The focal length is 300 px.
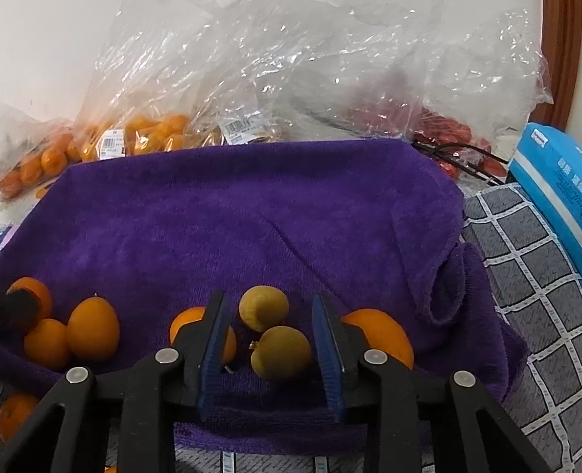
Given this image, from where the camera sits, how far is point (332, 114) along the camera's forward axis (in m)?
0.256

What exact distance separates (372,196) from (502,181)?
141 mm

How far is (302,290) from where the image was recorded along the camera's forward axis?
174 millimetres

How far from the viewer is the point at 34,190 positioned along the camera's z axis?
0.286 m

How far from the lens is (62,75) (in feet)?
0.994

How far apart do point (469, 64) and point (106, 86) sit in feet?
1.444

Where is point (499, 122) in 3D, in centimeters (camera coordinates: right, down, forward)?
(26.6, -13.8, 29.5)

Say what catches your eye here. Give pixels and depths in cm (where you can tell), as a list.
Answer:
- blue tissue pack [579, 208]
- yellow-green fruit [281, 353]: 12.6 cm

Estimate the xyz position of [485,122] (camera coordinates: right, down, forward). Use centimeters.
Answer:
(23.4, -13.0, 28.5)

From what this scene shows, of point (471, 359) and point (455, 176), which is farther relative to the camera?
point (455, 176)

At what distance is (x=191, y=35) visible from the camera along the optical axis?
0.872ft

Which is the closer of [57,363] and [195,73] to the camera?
[57,363]

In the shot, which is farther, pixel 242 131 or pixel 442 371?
pixel 242 131

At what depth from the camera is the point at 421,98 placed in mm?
232

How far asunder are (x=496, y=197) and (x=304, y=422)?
233mm

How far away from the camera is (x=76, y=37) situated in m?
0.271

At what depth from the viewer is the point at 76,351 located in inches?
4.91

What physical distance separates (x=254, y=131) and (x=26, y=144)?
29.7cm
